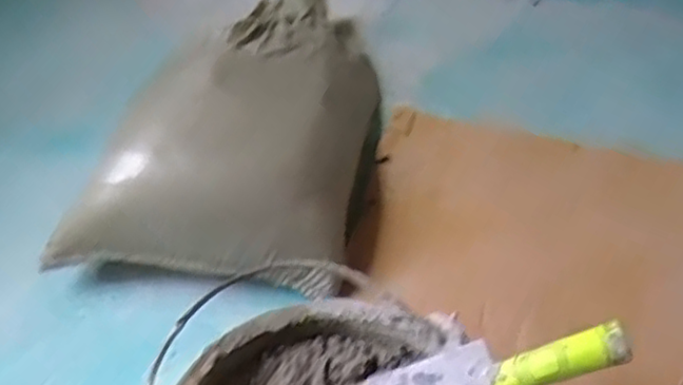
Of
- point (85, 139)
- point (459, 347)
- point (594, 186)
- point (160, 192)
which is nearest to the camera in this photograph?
point (459, 347)

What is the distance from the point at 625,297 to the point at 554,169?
0.208 meters

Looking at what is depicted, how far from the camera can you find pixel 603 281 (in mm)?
988

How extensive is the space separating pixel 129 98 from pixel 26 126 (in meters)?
0.217

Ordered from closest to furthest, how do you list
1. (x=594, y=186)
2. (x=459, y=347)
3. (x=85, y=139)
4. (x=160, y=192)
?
1. (x=459, y=347)
2. (x=160, y=192)
3. (x=594, y=186)
4. (x=85, y=139)

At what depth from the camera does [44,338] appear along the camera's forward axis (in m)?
0.982

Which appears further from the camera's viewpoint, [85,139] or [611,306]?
[85,139]

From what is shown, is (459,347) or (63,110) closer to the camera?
(459,347)

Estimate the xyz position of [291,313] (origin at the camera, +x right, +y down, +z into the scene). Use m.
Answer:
(-0.049, 0.120, 0.714)

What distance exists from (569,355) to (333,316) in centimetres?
23.9

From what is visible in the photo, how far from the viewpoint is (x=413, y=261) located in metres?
1.079

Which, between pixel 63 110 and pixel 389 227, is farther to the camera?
pixel 63 110

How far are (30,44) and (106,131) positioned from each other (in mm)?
230

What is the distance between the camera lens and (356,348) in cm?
72.3

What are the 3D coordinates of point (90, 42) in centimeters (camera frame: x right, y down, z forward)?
(-42.7, -25.5, 124.1)

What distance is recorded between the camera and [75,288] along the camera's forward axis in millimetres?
1029

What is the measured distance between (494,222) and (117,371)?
558 mm

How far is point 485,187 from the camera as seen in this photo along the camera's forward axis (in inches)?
42.00

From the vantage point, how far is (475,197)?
106.4 cm

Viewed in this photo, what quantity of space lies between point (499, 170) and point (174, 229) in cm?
47.5

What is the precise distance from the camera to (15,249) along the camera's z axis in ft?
3.604

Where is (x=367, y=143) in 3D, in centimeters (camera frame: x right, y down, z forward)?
(4.1, -7.5, 111.9)

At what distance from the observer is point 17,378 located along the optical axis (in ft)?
3.085
